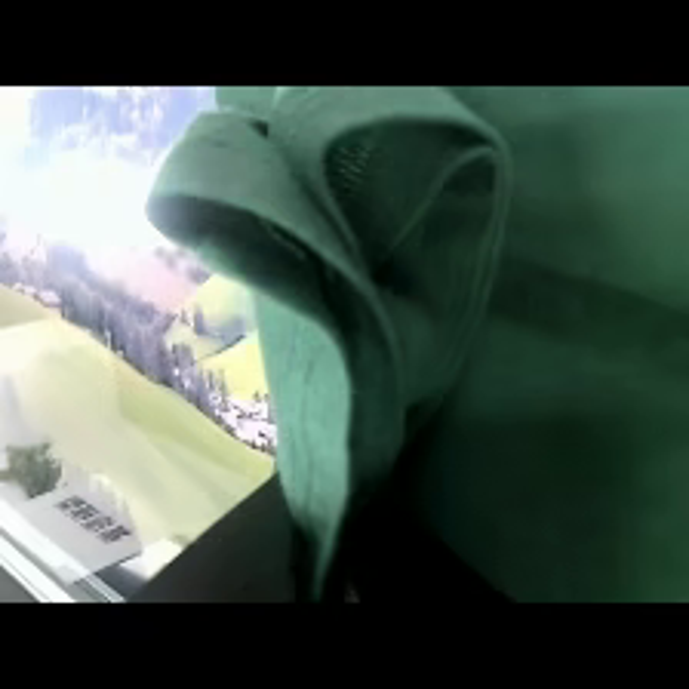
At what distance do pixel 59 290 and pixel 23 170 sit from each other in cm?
7.9

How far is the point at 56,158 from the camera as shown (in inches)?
16.62

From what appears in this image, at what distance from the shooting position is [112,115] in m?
0.38

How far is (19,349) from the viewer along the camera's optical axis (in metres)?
0.52

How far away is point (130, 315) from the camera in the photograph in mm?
414

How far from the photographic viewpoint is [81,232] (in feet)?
1.39

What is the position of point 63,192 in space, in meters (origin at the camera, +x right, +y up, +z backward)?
(-0.143, 0.115, -0.426)

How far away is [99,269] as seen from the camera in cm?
42.1

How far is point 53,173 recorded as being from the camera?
428 millimetres

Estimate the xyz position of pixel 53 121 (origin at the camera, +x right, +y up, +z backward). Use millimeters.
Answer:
(-144, 154, -416)

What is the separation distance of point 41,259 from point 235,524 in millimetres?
370

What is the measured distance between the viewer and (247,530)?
5.77 inches

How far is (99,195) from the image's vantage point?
40.1 centimetres

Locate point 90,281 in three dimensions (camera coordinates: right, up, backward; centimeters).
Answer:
(-12.8, 6.2, -43.3)

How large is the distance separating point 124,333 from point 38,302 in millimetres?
100

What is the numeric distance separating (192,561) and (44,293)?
38.4cm
